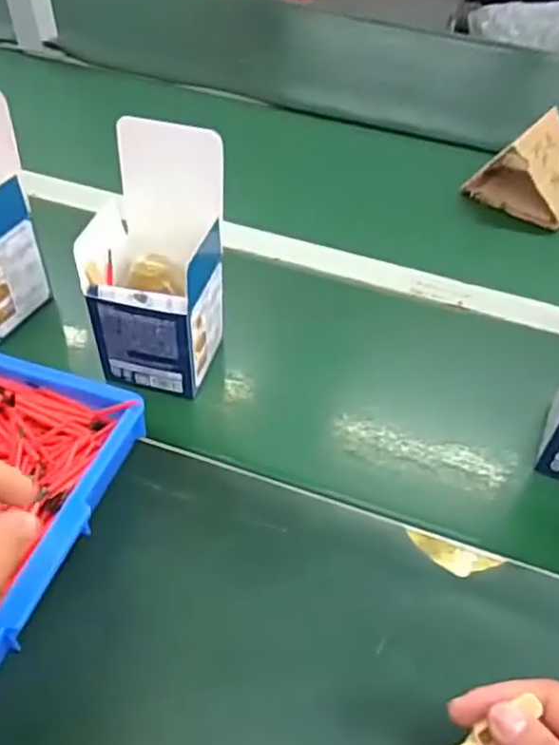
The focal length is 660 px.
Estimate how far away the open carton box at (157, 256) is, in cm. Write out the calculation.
Edges: (148, 118), (148, 389)
Real span ≈ 20.8 cm
Span in the image = 389 - 118 = 271 px
Depth = focal length * real span / span in the image = 660 * 20.8 / 271 = 50.7 cm
